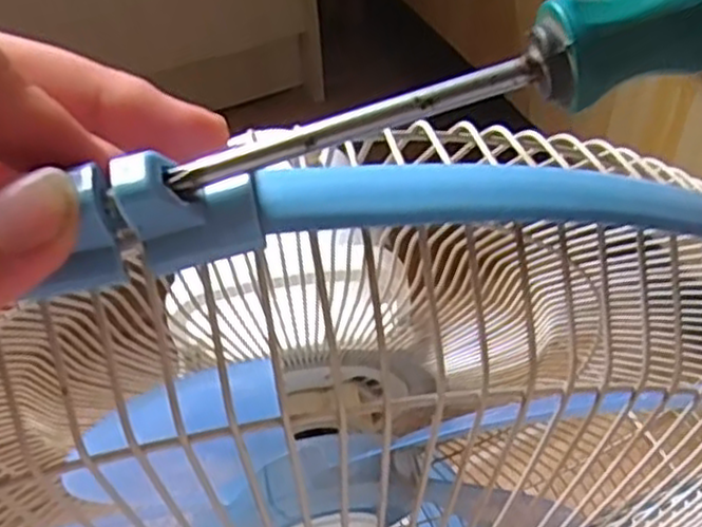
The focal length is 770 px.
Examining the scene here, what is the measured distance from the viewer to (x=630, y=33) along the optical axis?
13.6 centimetres

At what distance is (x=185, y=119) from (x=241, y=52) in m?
0.93

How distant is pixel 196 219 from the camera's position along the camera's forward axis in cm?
14.3

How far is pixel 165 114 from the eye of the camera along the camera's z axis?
0.523ft

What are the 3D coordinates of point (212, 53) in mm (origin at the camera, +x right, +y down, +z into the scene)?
(-173, -264, 1037)

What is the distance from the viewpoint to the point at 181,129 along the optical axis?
6.31 inches

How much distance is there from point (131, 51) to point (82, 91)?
86.8 cm

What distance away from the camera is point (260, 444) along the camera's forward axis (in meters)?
0.31

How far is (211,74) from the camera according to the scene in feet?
3.49

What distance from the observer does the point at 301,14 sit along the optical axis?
101.6 cm

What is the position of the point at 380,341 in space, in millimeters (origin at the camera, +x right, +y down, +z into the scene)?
(13, 35, 335)

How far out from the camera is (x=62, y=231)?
5.27 inches

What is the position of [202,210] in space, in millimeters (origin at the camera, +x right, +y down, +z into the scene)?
(-27, -9, 144)

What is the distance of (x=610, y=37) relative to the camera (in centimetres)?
13.6
